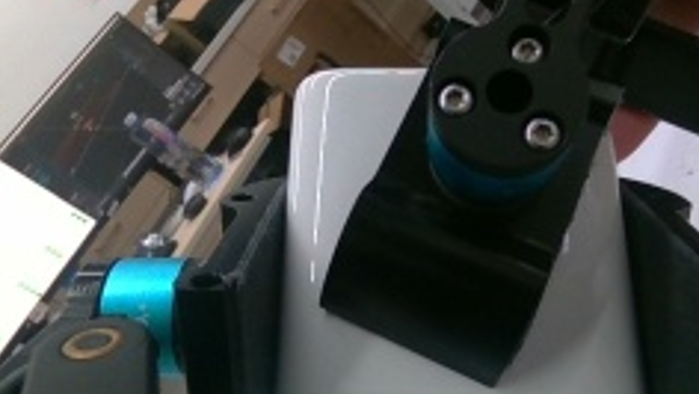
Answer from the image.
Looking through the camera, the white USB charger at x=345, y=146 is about 8.3 centimetres away.
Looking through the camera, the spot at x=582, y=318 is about 8.0 centimetres away.
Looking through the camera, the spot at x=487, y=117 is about 7.6 centimetres away.
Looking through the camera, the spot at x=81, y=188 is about 175.6 centimetres away.
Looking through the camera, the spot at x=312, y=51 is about 271.8 centimetres away.
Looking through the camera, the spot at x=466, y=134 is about 7.6 centimetres away.
